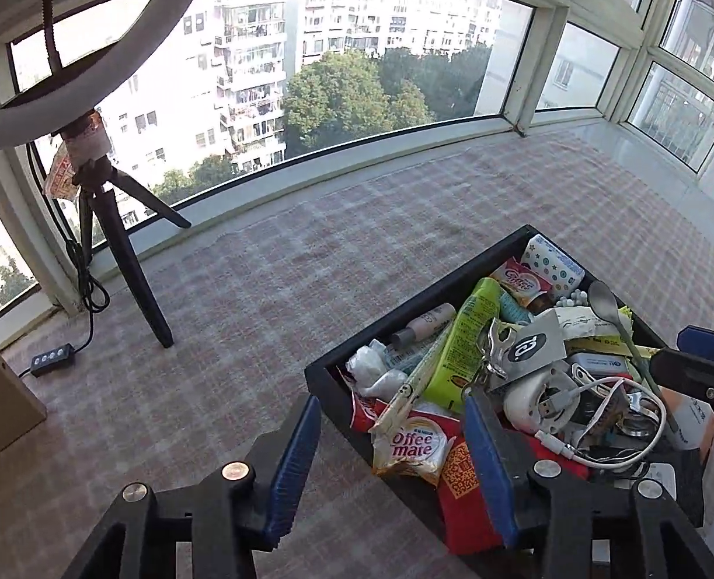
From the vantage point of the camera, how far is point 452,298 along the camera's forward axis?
0.332 m

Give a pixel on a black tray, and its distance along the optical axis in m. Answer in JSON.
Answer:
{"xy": [429, 293], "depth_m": 0.316}

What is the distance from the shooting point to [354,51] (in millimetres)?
416

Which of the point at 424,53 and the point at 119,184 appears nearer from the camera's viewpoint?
the point at 119,184

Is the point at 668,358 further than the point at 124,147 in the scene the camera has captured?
No

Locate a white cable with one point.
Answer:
(661,429)

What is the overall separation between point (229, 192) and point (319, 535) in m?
0.401

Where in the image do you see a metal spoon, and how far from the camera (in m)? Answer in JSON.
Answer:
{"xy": [613, 308], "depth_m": 0.262}

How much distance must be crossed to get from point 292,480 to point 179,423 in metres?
0.239

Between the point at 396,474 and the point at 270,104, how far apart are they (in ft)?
1.408

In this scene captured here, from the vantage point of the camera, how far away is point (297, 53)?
0.376m

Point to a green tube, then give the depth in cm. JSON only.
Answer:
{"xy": [467, 346], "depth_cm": 28.6}

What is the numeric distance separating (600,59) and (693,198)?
0.538 meters

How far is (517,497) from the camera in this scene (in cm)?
6.3

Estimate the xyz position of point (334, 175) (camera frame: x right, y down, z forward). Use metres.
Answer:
(-0.034, -0.163, 0.497)

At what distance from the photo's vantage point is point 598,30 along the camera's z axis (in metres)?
0.644

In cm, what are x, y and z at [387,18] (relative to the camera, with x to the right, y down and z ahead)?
(3.1, -38.4, 40.1)

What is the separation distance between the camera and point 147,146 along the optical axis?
340 millimetres

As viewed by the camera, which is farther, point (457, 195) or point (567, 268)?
point (457, 195)

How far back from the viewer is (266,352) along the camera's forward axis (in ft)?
1.046

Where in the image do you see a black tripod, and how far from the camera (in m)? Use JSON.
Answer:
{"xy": [119, 238], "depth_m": 0.251}

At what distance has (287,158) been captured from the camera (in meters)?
0.481
